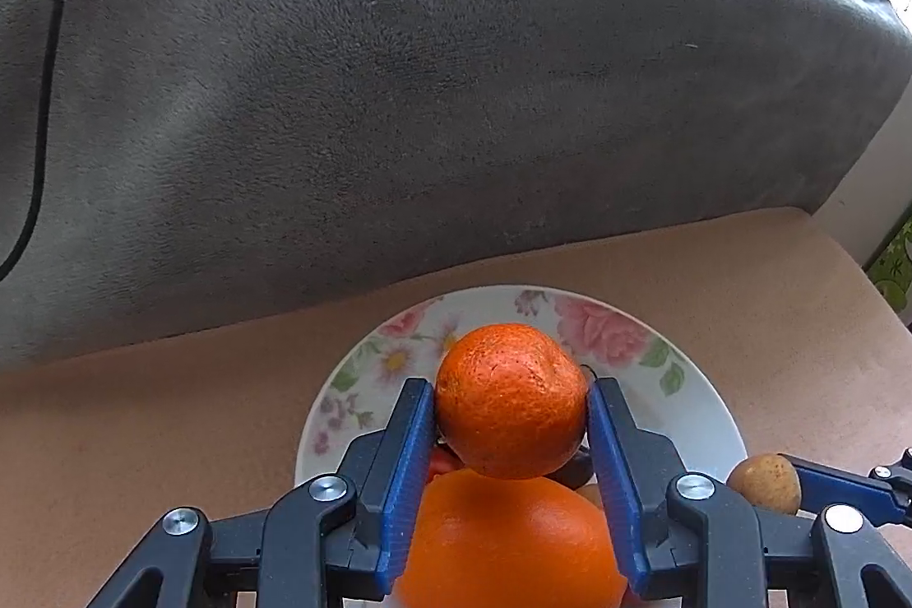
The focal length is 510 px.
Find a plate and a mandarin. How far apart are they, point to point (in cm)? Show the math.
Plate: at (695, 399), depth ≈ 21.2 cm
Mandarin: at (510, 399), depth ≈ 10.9 cm
Difference in the image plane ≈ 8.9 cm
Depth difference = 21.2 - 10.9 = 10.3 cm
Total distance = √(difference in the image plane² + depth difference²) = √(8.9² + 10.3²) = 13.6 cm
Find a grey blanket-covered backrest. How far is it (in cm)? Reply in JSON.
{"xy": [358, 70], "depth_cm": 13.8}
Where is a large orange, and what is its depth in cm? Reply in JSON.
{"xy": [514, 563], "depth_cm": 12.0}
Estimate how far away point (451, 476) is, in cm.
14.5
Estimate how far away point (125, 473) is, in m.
0.153
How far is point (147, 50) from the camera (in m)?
0.110
